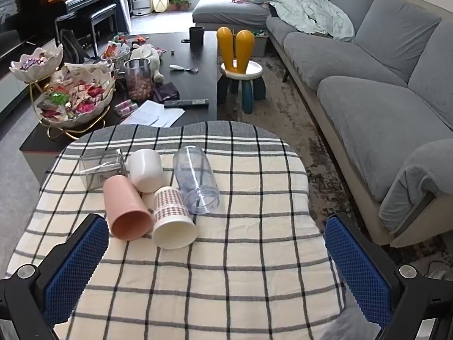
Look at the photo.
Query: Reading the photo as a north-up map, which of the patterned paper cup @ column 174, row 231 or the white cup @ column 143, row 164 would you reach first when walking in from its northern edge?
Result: The white cup
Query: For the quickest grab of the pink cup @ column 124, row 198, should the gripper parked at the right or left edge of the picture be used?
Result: Left
